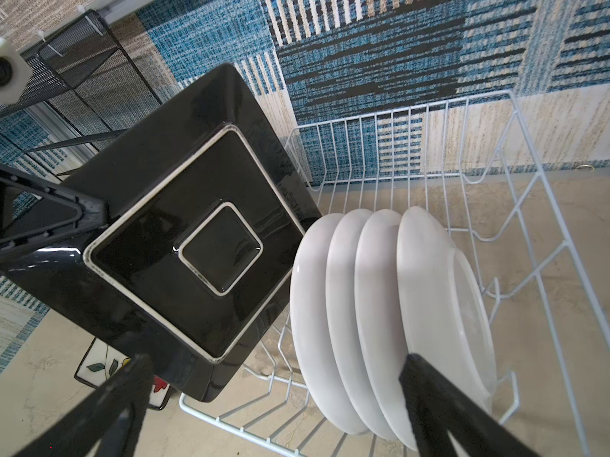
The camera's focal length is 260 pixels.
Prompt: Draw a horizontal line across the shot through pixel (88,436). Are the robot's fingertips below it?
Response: No.

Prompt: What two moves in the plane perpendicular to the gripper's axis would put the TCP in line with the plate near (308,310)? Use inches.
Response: Right 0.9 inches and down 2.3 inches.

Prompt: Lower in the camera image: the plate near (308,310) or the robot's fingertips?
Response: The robot's fingertips.

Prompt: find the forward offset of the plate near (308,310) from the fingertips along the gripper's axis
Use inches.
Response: 3.6 inches.

